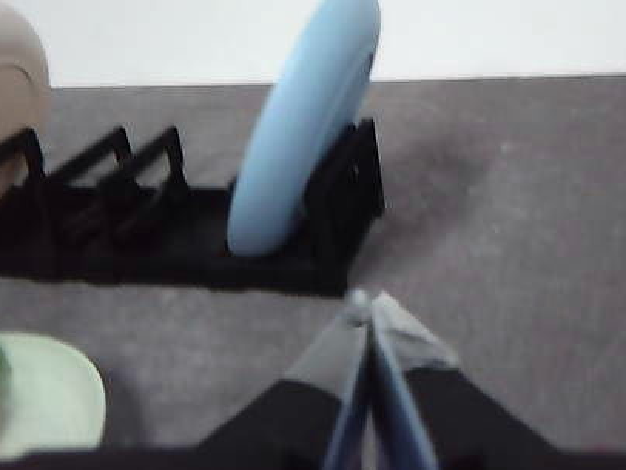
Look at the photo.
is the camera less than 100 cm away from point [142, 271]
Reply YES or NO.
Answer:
YES
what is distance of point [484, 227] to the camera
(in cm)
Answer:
49.2
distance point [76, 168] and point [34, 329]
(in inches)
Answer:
4.5
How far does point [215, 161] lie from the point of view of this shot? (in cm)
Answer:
67.0
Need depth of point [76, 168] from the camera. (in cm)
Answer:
51.3
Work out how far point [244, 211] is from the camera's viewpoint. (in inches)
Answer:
15.6
